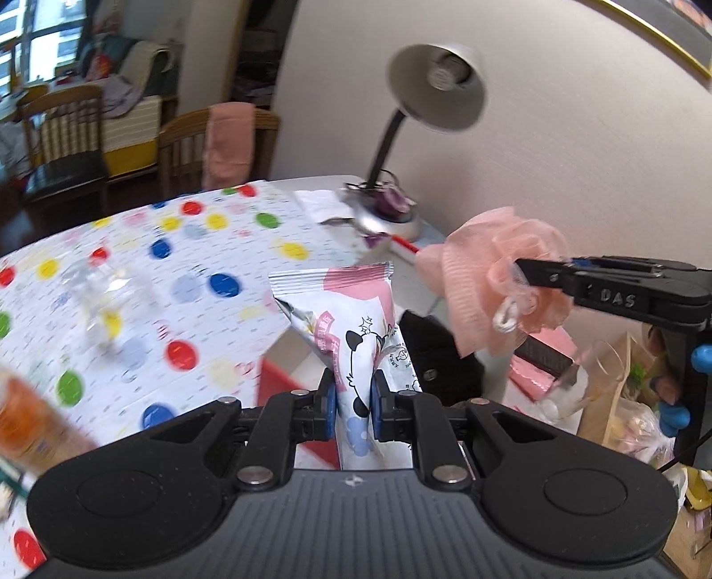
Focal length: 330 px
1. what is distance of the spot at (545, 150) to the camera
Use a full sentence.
From the viewpoint of this photo, the spot at (545, 150) is 534 mm away.
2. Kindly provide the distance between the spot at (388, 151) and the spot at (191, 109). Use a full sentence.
The distance separating the spot at (388, 151) and the spot at (191, 109) is roughly 1662 mm.
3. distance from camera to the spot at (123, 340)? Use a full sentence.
Looking through the camera, the spot at (123, 340) is about 330 mm away.
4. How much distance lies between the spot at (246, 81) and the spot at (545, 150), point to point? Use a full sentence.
Taking depth into account, the spot at (246, 81) and the spot at (545, 150) are 3125 mm apart.
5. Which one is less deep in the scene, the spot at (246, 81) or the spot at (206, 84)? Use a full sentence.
Comparing the spot at (246, 81) with the spot at (206, 84), the nearer to the camera is the spot at (206, 84).
